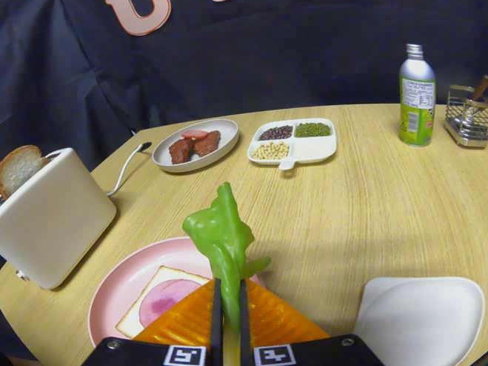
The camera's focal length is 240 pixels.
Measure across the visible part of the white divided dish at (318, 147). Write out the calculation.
Physical span ≈ 16.1 cm
Edges: (248, 149), (336, 140)
Apparent span = √((336 - 248)² + (149 - 140)²) = 88 px
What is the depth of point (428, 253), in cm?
18.7
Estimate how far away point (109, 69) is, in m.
0.860
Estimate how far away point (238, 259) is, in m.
0.145
